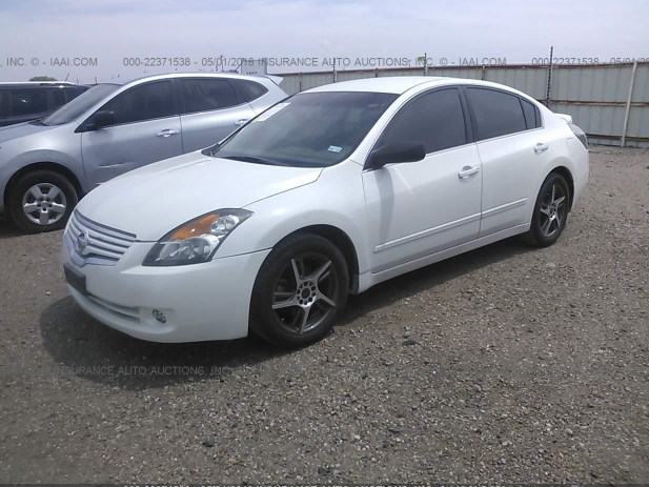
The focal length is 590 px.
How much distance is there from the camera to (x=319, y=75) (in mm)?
19993

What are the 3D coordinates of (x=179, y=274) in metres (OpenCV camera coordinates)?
(-0.79, 0.17, 3.22)

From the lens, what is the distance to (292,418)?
2.99 meters

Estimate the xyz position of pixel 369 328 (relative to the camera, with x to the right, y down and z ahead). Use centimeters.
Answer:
(30, 57, 399)

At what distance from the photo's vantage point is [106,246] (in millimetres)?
3470

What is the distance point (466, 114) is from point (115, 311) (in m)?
3.08

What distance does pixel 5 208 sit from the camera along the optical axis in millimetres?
6443

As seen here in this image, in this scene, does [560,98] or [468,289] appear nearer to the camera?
[468,289]

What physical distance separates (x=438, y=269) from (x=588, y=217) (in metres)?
2.67

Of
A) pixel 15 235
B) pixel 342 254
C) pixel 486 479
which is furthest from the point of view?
pixel 15 235

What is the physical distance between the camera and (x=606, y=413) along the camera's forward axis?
3004 millimetres

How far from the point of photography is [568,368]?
3.44m

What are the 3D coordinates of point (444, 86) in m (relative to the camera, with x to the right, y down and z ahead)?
(0.95, -1.24, 4.73)

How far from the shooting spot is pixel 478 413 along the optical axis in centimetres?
301

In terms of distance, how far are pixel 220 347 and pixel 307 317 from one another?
59 centimetres

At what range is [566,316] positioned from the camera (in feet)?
13.6

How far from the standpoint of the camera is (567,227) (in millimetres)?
6342

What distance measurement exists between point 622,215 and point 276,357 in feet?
16.4

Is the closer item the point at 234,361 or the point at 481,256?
the point at 234,361

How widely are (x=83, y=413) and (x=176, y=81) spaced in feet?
17.1

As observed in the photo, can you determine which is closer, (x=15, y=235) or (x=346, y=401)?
(x=346, y=401)

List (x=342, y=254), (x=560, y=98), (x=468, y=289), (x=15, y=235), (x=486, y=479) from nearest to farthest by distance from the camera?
1. (x=486, y=479)
2. (x=342, y=254)
3. (x=468, y=289)
4. (x=15, y=235)
5. (x=560, y=98)

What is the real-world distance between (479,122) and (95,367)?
3411 millimetres
